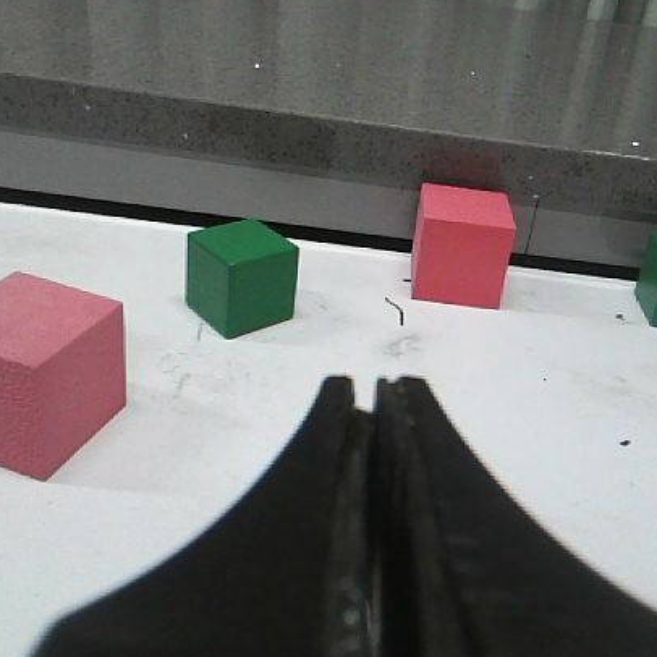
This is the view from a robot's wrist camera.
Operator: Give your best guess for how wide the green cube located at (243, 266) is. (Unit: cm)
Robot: Around 6.3cm across.
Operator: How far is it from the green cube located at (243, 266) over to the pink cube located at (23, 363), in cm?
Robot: Best guess: 14.5cm.
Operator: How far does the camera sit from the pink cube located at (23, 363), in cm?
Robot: I'd estimate 31.6cm.
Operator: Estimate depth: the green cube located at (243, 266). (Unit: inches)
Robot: Close to 17.3in.
